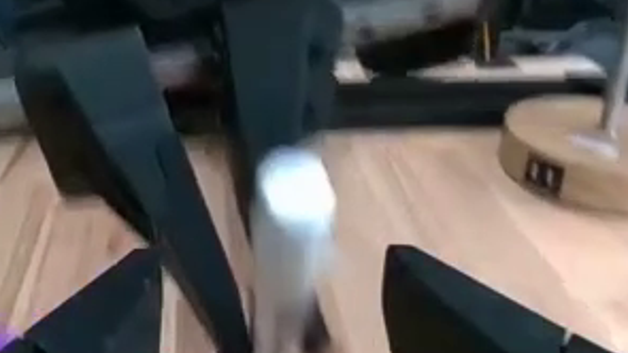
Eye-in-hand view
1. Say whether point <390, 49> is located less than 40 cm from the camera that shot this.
Yes
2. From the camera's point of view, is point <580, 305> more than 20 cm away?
Yes
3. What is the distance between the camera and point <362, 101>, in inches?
~23.8 in
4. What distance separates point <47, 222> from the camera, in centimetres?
~43.3 cm
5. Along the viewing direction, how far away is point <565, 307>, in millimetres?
~399 mm
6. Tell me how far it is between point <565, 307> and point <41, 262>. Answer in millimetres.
~296 mm
